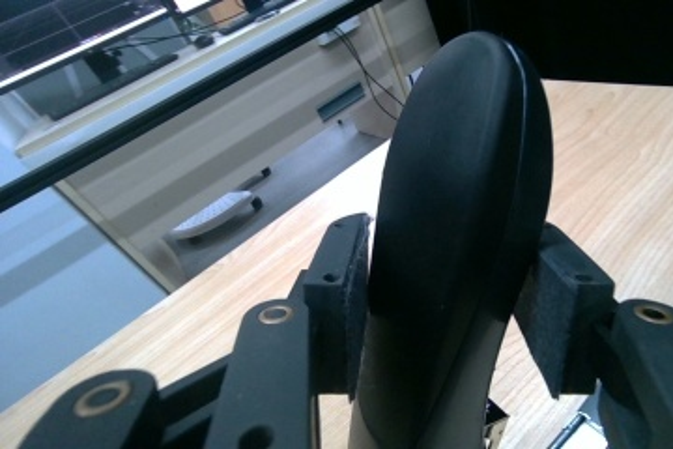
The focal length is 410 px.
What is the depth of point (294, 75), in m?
1.44
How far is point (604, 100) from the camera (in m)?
0.48
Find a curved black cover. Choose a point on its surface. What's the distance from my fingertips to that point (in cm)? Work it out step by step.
Where the fingertips would meet: at (431, 250), depth ≈ 11.4 cm
Curved black cover: at (470, 165), depth ≈ 7.7 cm
Ahead = object depth − fingertip depth = 7.7 − 11.4 = -3.7 cm
Right of the fingertips ≈ 0.4 cm
Down from the fingertips ≈ -1.9 cm
Total distance = √(ahead² + right² + down²) = √((-3.7)² + 0.4² + (-1.9)²) = 4.2 cm
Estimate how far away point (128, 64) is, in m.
1.67
